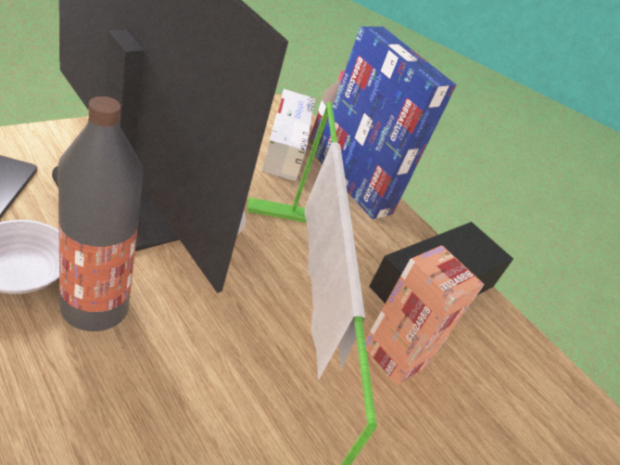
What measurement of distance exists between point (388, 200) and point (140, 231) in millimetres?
449

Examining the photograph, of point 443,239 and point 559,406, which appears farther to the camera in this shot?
point 443,239

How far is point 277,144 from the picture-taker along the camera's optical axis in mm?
1056

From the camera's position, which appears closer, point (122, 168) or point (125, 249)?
point (122, 168)

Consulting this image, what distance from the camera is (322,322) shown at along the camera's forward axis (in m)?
0.661

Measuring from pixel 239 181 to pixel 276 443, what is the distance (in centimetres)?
32.0

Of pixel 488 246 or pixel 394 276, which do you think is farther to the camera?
pixel 488 246

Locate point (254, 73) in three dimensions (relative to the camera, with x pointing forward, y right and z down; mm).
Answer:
(568, -54, -155)

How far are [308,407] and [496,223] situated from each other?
2.169m

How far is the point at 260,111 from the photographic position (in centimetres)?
57.4

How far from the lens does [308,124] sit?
112.7 centimetres

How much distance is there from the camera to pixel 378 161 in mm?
1039

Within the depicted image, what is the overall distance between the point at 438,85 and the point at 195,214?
1.449 feet

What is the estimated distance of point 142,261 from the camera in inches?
33.55

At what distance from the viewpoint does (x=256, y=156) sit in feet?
1.998

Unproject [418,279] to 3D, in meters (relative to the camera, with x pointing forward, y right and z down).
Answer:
(0.732, 0.137, 0.060)

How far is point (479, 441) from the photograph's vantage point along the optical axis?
30.89 inches
